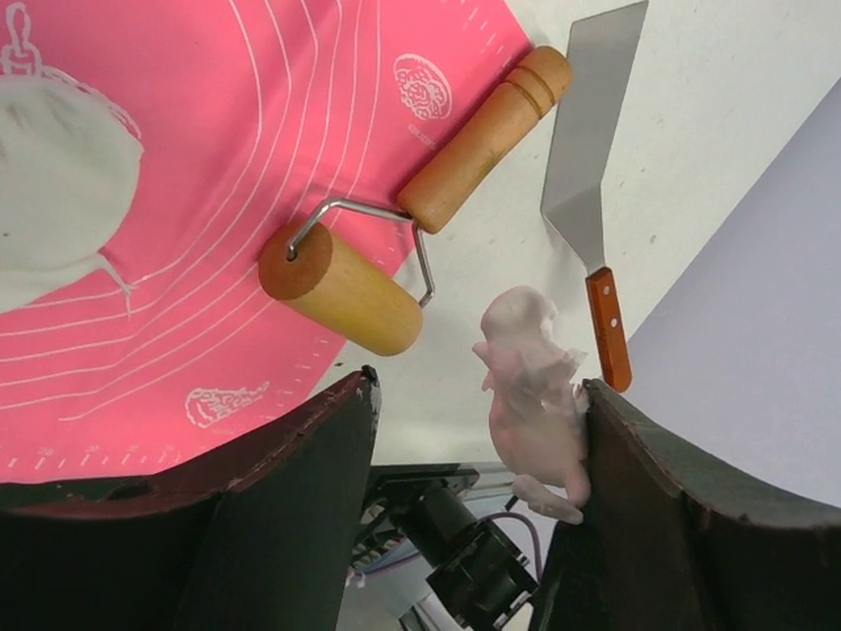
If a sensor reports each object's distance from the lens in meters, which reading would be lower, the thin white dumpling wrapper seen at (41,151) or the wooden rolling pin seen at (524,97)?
the thin white dumpling wrapper
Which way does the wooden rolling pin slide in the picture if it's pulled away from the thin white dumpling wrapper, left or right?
right
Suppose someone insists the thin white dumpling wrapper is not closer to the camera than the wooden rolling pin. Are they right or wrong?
wrong
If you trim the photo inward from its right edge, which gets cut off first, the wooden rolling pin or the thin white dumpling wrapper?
the wooden rolling pin
